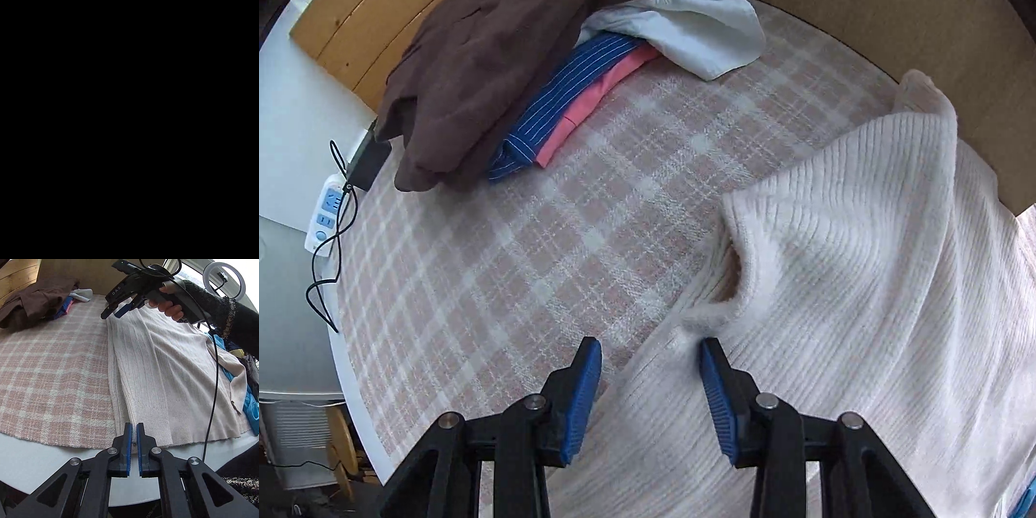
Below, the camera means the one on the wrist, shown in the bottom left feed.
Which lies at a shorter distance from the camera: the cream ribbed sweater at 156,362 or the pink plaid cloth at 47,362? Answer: The pink plaid cloth
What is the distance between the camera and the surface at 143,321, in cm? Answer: 29.6 cm
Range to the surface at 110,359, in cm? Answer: 21.3 cm
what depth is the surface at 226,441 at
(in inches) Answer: 8.0 in
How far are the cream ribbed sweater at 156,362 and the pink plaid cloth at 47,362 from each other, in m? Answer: 0.199 m
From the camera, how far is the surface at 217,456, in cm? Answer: 17.5 cm
